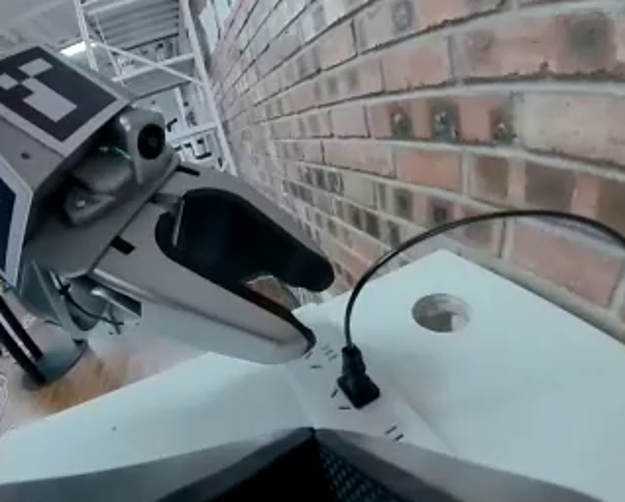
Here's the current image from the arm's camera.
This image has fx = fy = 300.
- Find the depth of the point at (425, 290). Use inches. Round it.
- ~12 inches.
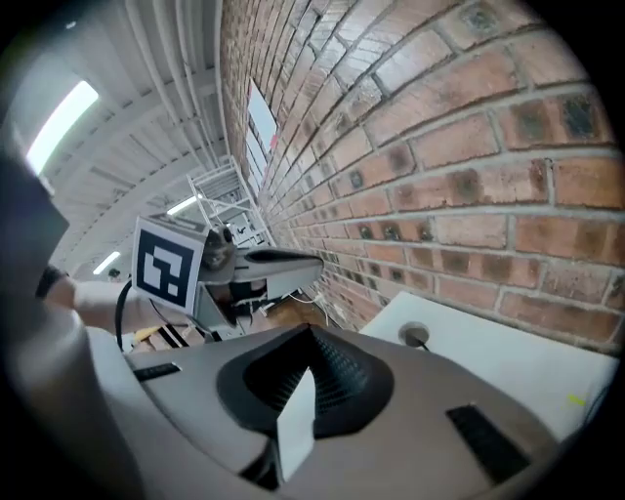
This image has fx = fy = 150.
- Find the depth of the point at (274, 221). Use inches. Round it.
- ~49 inches.
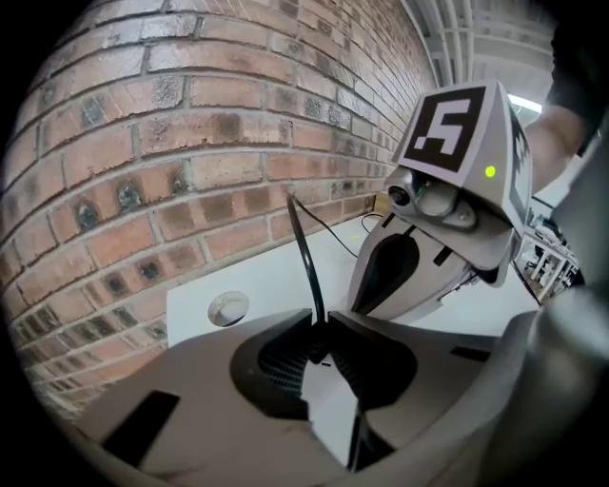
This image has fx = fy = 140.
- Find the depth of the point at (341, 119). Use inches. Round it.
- ~11 inches.
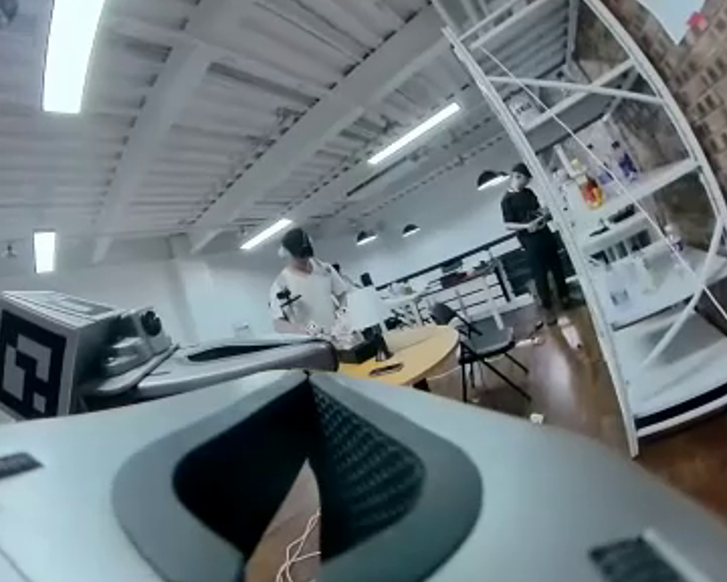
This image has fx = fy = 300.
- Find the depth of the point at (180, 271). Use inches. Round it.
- ~159 inches.
